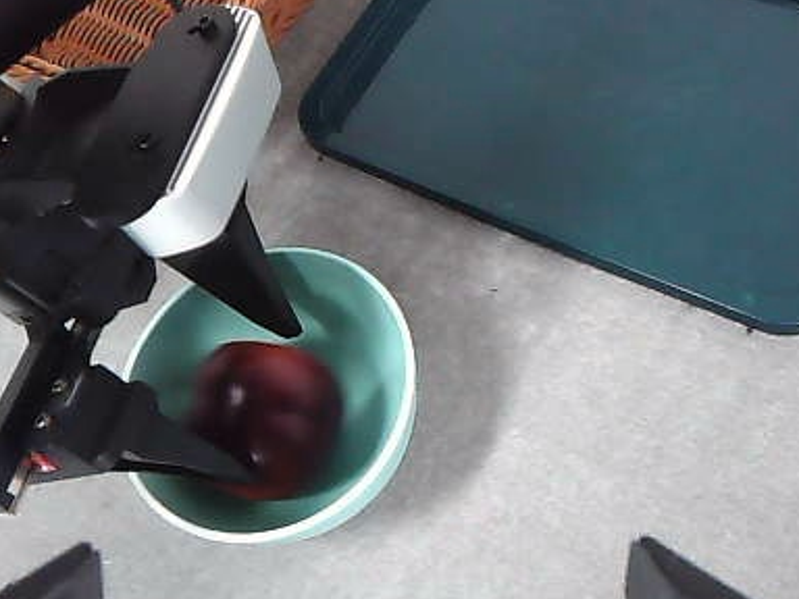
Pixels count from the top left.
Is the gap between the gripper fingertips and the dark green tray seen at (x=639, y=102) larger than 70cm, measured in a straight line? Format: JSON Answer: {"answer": false}
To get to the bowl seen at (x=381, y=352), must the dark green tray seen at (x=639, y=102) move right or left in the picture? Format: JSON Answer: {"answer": "left"}
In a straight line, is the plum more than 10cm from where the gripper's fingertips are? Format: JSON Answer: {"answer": true}
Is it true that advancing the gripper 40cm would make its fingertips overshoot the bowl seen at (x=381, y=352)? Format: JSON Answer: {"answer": true}
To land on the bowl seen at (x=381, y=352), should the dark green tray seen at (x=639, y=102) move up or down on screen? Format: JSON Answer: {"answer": "down"}
